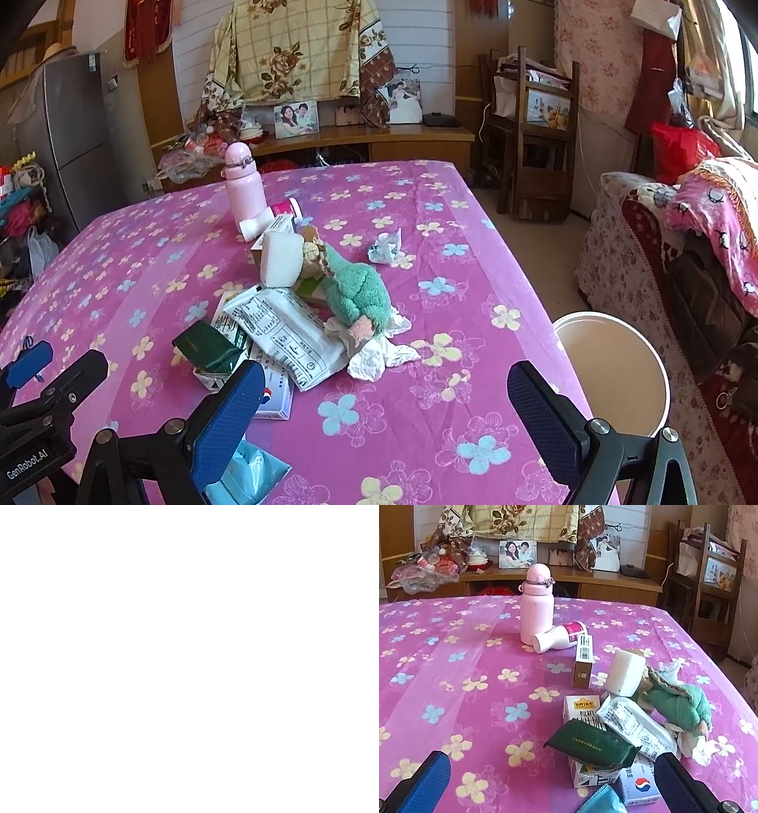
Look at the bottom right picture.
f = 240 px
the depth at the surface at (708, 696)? 41.1 centimeters
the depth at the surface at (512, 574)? 141.8 centimeters
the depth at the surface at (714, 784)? 24.1 centimeters
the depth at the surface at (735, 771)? 25.8 centimeters
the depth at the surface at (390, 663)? 41.2 centimeters
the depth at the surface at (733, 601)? 136.4 centimeters
